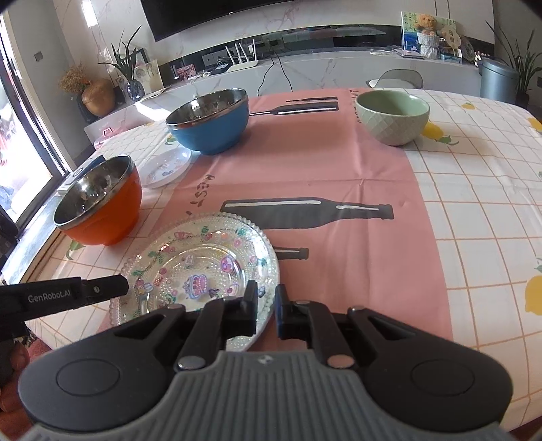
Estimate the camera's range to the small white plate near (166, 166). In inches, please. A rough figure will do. 14
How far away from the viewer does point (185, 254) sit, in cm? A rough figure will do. 20
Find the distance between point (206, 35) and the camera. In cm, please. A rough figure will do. 131
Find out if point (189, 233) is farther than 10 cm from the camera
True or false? true
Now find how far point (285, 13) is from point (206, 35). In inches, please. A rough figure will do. 22
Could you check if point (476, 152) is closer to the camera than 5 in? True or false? false
